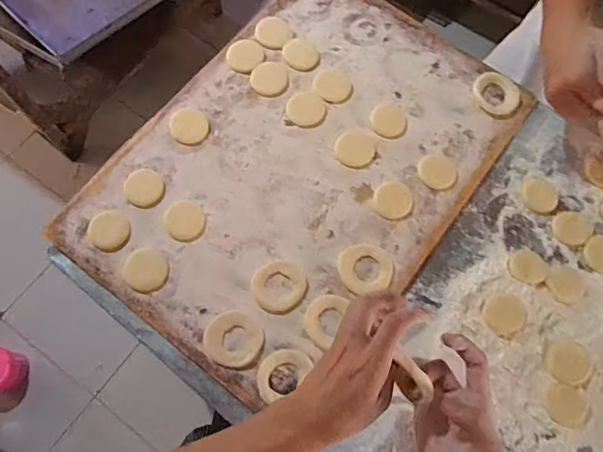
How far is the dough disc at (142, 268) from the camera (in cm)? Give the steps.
Endpoints: (121, 271), (169, 271)
Physical span ≈ 6.1 cm
Span in pixels = 169 - 121 = 48 px
Focal length ≈ 470 px
Distance = focal length * physical span / span in pixels = 470 * 6.1 / 48 = 59.7 cm
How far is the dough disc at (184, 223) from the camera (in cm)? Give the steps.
Endpoints: (163, 220), (206, 220)
Physical span ≈ 5.9 cm
Span in pixels = 206 - 163 = 43 px
Distance = focal length * physical span / span in pixels = 470 * 5.9 / 43 = 64.5 cm
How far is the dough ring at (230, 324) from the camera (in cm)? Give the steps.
Endpoints: (202, 339), (264, 339)
Physical span ≈ 7.7 cm
Span in pixels = 264 - 202 = 62 px
Distance = focal length * physical span / span in pixels = 470 * 7.7 / 62 = 58.4 cm
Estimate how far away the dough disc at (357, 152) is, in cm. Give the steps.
Endpoints: (333, 149), (376, 149)
Physical span ≈ 6.1 cm
Span in pixels = 376 - 333 = 43 px
Distance = focal length * physical span / span in pixels = 470 * 6.1 / 43 = 66.7 cm
